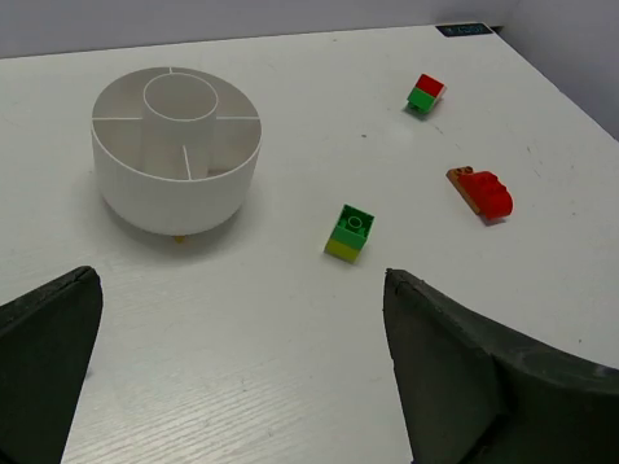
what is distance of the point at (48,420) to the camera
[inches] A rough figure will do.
4 inches

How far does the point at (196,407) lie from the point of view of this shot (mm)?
383 millimeters

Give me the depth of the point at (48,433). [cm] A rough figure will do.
11 centimeters

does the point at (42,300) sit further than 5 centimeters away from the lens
yep

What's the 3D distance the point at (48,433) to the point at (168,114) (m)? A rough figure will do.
0.37 meters

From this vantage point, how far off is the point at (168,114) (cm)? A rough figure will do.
44 centimeters

